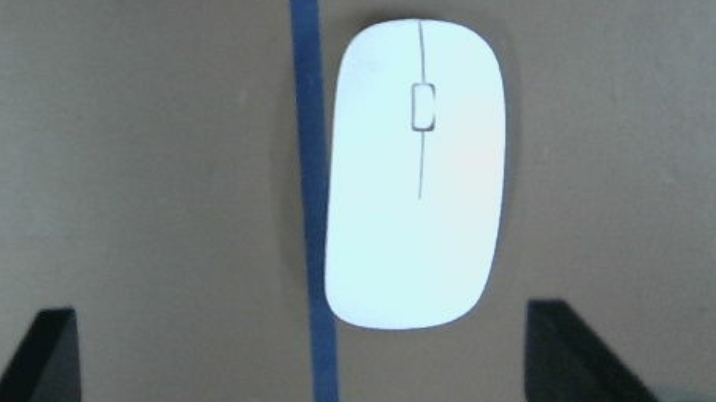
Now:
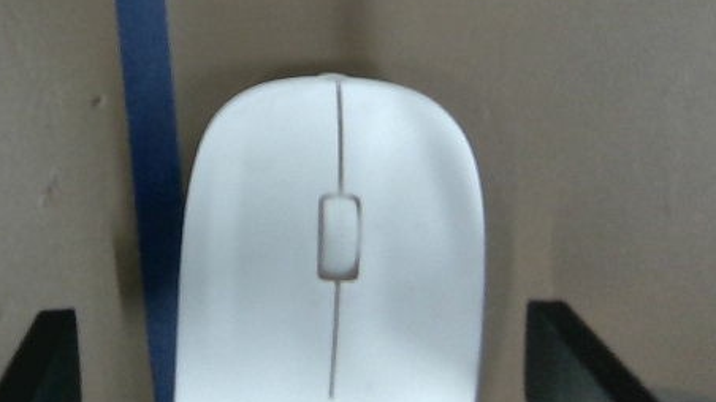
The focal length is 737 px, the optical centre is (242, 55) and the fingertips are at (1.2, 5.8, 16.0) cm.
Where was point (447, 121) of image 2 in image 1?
[483, 44]
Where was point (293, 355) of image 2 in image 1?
[398, 175]
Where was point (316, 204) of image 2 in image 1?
[409, 89]
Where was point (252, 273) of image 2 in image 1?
[373, 130]
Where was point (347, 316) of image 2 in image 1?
[428, 151]
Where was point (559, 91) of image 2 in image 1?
[548, 26]
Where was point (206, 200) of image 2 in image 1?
[345, 89]
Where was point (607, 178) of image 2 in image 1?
[577, 78]
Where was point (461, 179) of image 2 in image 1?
[492, 77]
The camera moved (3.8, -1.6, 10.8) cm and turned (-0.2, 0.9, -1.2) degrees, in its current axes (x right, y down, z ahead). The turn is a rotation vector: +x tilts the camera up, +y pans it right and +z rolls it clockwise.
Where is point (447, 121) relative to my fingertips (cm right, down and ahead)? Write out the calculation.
Same point in image 1: (483, 44)
Lens distortion: small
With the camera's turn undone = (483, 44) rotated by (0.2, -0.9, 1.2) degrees = (470, 46)
Disparity in y = 46 - 121 = -75 px
Pixels from centre = 46 - 55 = -9 px
Depth = (focal length · move down - pixels from centre · move ahead) / disparity = (737 · (-1.6) - (-9) · 10.8) / (-75) = (-1179.2 - (-97.2)) / (-75) = -1082 / (-75) = 14.4 cm
Right of the camera = (x - centre x) · depth / focal length = (447 - 242) · 14.4 / 737 = 4.0 cm
Down from the camera = (y - centre y) · depth / focal length = (121 - 55) · 14.4 / 737 = 1.3 cm
Offset = (right, down, depth) - fingertips = (4.0, 1.3, 14.4) - (1.2, 5.8, 16.0) = (2.8, -4.5, -1.6) cm
Is that point where the fingertips would close? no
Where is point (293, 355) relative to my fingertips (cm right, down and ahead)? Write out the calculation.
Same point in image 1: (398, 175)
Lens distortion: small
With the camera's turn undone = (398, 175) rotated by (0.2, -0.9, 1.2) degrees = (383, 175)
Disparity in y = 175 - 355 = -180 px
Pixels from centre = 175 - 55 = 120 px
Depth = (focal length · move down - pixels from centre · move ahead) / disparity = (737 · (-1.6) - 120 · 10.8) / (-180) = (-1179.2 - 1296) / (-180) = -2475.2 / (-180) = 13.8 cm
Right of the camera = (x - centre x) · depth / focal length = (293 - 242) · 13.8 / 737 = 1.0 cm
Down from the camera = (y - centre y) · depth / focal length = (355 - 55) · 13.8 / 737 = 5.6 cm
Offset = (right, down, depth) - fingertips = (1.0, 5.6, 13.8) - (1.2, 5.8, 16.0) = (-0.2, -0.2, -2.2) cm
Is that point where the fingertips would close? yes
